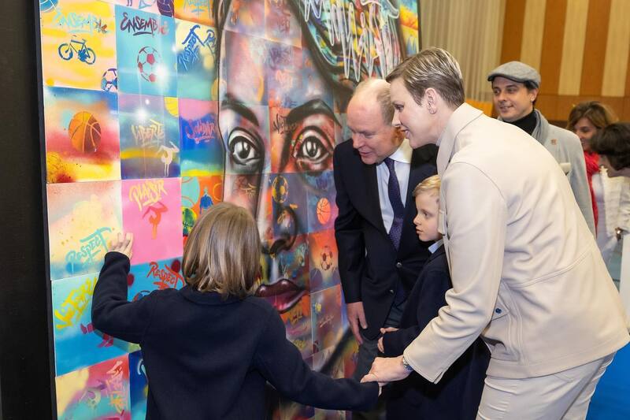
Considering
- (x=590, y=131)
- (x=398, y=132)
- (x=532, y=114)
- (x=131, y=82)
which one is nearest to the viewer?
(x=131, y=82)

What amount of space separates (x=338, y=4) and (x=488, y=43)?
4.16m

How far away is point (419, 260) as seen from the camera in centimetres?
245

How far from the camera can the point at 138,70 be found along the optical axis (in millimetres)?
1881

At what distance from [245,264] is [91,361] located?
0.65m

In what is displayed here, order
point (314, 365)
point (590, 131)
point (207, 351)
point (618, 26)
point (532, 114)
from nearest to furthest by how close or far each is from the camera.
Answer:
1. point (207, 351)
2. point (314, 365)
3. point (532, 114)
4. point (590, 131)
5. point (618, 26)

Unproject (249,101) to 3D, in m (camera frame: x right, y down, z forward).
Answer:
(-0.26, -0.43, 2.33)

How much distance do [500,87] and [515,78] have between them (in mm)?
130

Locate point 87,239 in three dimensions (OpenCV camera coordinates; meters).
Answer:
(-0.68, 0.09, 1.74)

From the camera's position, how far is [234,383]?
1556 mm

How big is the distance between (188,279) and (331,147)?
1472mm

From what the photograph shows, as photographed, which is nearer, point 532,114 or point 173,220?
point 173,220

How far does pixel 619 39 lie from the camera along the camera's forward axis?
722cm

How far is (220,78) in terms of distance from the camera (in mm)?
2188

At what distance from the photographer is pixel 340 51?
2867mm

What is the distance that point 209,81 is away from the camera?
214 centimetres

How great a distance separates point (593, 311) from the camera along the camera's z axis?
1.56 meters

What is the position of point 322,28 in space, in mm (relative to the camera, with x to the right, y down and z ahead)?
(35, -847, 2725)

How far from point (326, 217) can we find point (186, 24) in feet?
3.92

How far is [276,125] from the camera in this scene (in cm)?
249

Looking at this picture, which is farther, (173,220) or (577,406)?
(173,220)

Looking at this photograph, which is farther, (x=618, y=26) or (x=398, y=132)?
(x=618, y=26)

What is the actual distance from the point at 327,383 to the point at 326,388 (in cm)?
2
